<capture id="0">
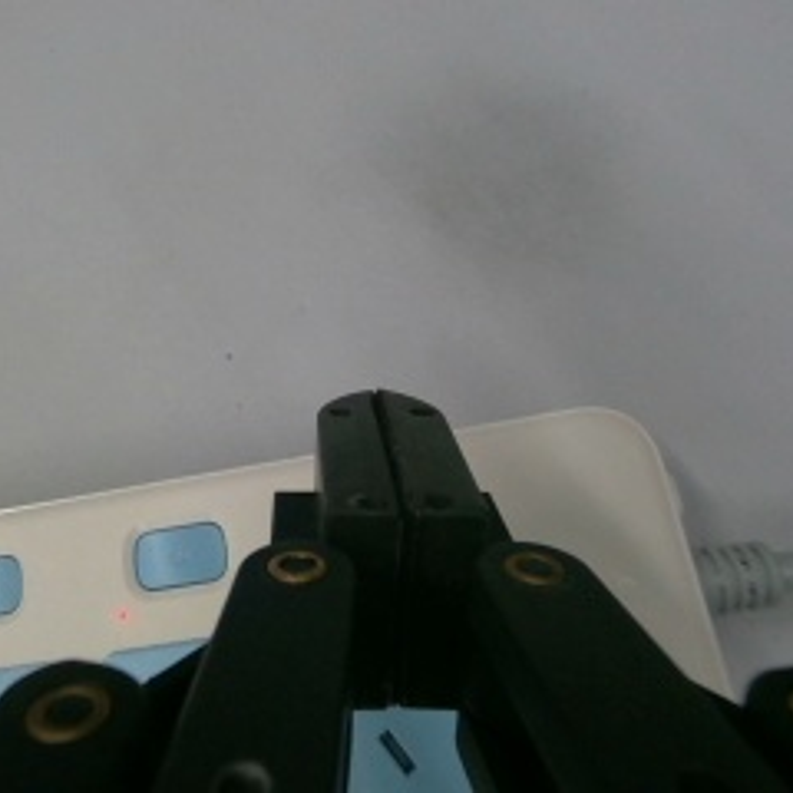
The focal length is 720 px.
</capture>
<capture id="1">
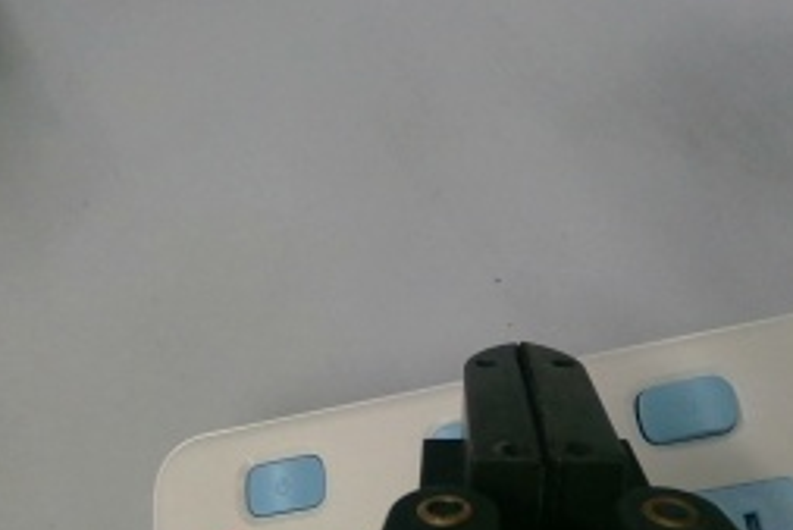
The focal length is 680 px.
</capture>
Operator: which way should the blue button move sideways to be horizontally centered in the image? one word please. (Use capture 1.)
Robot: Left
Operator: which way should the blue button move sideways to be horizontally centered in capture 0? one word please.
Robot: Right
